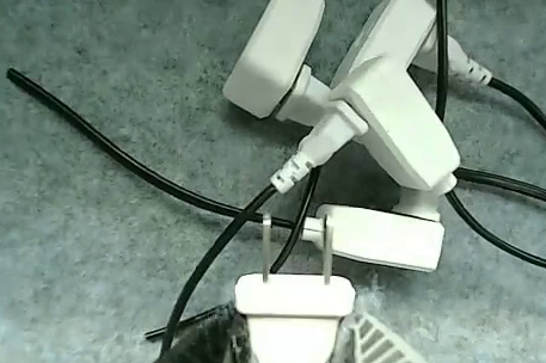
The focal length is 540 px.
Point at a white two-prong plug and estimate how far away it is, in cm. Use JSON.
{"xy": [293, 312], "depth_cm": 12.3}
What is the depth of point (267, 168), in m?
0.232
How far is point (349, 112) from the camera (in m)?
0.187
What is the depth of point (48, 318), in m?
0.211
